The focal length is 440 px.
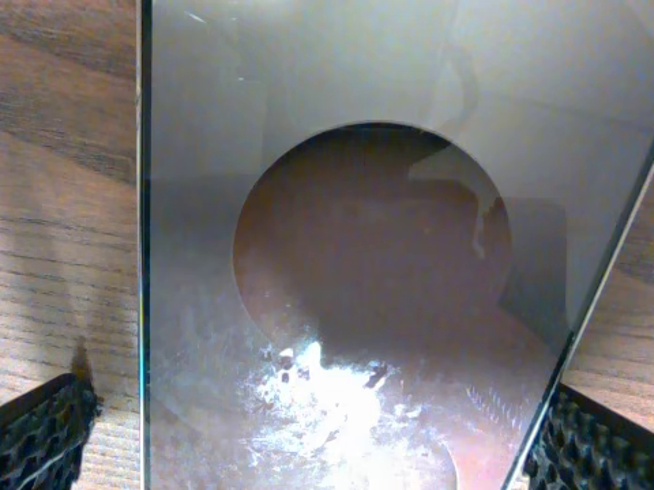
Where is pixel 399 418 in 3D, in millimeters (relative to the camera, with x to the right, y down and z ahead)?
(15, 37, 94)

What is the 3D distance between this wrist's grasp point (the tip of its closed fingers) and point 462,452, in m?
0.04

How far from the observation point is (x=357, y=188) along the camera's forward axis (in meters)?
0.08

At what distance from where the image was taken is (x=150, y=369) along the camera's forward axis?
0.09 m

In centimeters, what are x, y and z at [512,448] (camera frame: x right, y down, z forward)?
(4.1, 4.5, 9.9)

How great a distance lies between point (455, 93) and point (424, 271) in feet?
0.10

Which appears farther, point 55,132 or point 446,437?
point 446,437

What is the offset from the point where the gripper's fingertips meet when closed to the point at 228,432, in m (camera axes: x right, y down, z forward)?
(-0.016, 0.007, 0.000)

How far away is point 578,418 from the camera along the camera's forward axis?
79 millimetres

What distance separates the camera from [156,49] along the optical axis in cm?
6.8

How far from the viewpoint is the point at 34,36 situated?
67 millimetres

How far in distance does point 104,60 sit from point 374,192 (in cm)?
4.8

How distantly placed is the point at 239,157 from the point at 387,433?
6.6cm

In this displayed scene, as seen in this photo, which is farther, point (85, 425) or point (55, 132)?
point (85, 425)

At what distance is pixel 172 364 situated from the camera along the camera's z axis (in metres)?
0.09

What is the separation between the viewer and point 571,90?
7.1cm

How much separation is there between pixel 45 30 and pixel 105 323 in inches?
2.09

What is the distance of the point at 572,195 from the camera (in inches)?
3.06

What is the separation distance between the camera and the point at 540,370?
92 mm

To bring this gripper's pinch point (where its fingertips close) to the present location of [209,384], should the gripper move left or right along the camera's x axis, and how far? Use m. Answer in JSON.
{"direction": "left", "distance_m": 0.019}

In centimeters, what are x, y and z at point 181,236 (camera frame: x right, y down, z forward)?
(-2.6, -0.2, 7.9)

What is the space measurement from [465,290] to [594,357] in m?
0.03

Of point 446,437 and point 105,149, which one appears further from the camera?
point 446,437

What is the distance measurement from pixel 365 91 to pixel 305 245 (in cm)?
2.8
